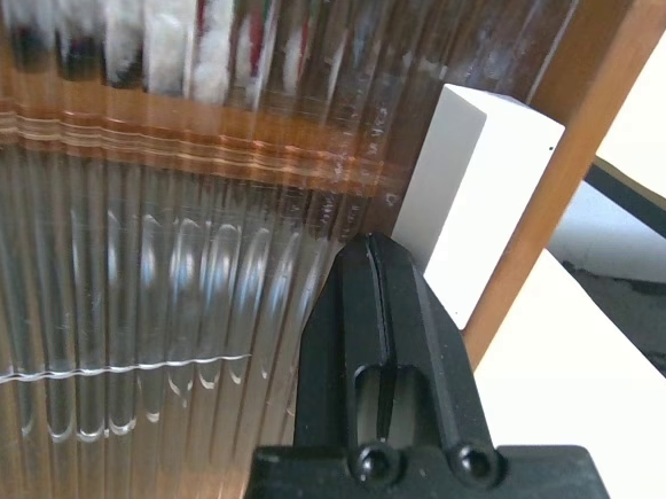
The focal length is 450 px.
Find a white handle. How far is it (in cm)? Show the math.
Location: (476, 207)
Edges: (411, 176), (514, 228)
Size in pixels = √((514 − 411)² + (228 − 176)²) = 115 px
Real size ≈ 2.3 cm
Distance = focal length × real size ÷ size in pixels = 450 × 2.3 ÷ 115 = 9.0 cm
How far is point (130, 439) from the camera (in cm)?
13.7
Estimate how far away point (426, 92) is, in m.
0.09
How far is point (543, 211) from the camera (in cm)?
9.5
